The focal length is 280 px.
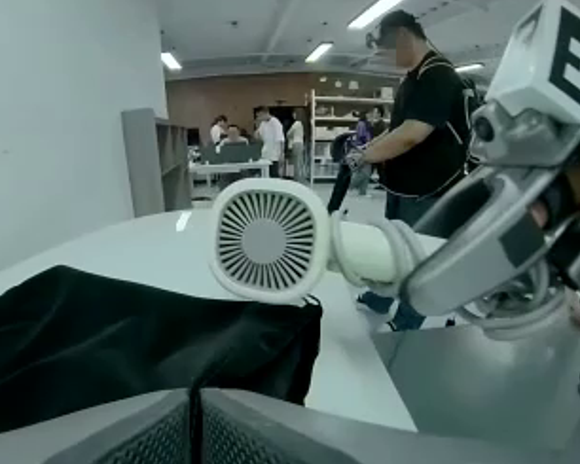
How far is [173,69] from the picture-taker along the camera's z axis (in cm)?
415.5

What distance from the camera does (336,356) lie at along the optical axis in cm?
22.6

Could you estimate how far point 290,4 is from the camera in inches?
130.83

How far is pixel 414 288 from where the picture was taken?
0.156 metres

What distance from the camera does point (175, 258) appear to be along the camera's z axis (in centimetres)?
38.3

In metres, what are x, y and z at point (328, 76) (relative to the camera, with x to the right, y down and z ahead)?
(0.777, -2.670, 4.880)

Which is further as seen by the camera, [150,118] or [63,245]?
[150,118]

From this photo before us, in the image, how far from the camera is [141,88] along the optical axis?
127.2 cm

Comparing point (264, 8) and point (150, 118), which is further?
point (264, 8)

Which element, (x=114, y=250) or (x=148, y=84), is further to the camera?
(x=148, y=84)

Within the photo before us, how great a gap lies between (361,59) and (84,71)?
5376mm

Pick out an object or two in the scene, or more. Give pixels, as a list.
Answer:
- bag [88, 341]

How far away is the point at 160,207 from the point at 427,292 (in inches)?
47.34

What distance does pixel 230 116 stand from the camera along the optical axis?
453.3 centimetres

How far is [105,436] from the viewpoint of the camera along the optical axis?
56mm

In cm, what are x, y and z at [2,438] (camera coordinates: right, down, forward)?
(-7.2, 5.7, 3.9)

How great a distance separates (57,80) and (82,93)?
0.137 meters

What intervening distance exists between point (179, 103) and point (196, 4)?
1685 millimetres
